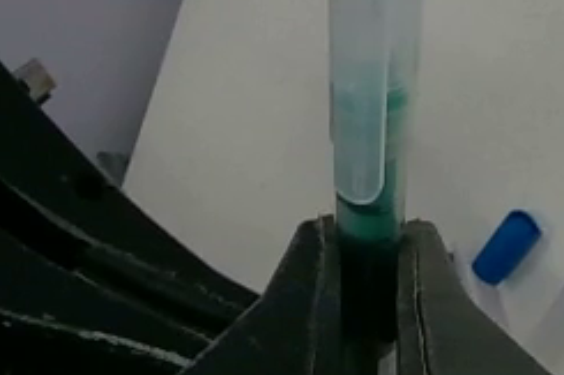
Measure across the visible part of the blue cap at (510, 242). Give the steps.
Real span ≈ 3.4 cm
Edges: (483, 282), (530, 216)
Span in pixels = √((530 - 483)² + (282 - 216)²) = 81 px
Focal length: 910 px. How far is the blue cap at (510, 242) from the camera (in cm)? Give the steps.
Depth = focal length × real span / span in pixels = 910 × 3.4 / 81 = 38.2 cm
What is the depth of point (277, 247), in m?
0.53
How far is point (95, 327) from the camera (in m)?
0.17
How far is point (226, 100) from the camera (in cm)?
60.7
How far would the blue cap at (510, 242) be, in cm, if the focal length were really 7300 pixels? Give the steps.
Depth = focal length × real span / span in pixels = 7300 × 3.4 / 81 = 306.4 cm
